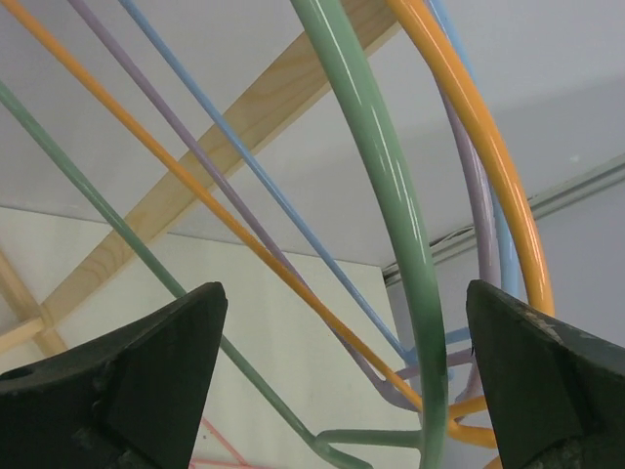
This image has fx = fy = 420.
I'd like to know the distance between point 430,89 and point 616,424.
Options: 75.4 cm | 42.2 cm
42.2 cm
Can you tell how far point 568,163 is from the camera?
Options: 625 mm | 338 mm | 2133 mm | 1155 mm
625 mm
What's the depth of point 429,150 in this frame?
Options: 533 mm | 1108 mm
533 mm
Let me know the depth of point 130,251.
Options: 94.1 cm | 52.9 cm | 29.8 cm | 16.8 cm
29.8 cm
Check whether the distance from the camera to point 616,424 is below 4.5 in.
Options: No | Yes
Yes
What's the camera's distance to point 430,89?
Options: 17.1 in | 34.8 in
17.1 in
